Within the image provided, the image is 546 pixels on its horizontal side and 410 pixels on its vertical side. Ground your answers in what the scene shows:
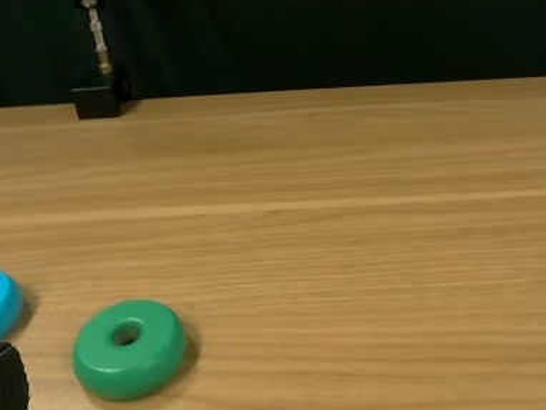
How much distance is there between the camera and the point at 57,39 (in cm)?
70.0

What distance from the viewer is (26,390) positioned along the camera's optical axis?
99 millimetres

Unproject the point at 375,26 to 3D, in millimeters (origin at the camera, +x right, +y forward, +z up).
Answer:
(129, 685, 226)

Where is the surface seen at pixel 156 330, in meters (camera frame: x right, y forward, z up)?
(-0.061, 0.297, -0.066)

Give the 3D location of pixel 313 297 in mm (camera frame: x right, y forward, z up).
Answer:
(25, 337, -55)

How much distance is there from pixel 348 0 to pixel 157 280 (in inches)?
18.18

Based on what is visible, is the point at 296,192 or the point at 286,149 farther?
the point at 286,149

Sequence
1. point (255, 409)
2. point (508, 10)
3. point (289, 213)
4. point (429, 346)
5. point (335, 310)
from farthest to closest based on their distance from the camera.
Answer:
1. point (508, 10)
2. point (289, 213)
3. point (335, 310)
4. point (429, 346)
5. point (255, 409)

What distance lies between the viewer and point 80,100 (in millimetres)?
588

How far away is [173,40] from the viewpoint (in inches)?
28.03

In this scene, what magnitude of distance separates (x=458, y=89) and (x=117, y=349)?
44.7cm

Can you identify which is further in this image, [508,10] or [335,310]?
[508,10]

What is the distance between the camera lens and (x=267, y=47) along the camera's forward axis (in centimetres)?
70.8

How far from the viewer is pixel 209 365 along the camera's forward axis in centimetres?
30.2

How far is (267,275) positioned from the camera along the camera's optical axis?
1.177 feet

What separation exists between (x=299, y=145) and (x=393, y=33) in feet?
0.914

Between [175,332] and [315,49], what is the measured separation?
1.635 ft

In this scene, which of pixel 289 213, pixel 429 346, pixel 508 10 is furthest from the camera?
pixel 508 10

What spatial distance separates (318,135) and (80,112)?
0.856 ft

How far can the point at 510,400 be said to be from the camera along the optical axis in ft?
0.874

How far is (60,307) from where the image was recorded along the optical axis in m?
0.351

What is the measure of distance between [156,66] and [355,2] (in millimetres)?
272

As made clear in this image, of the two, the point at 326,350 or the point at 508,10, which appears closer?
the point at 326,350
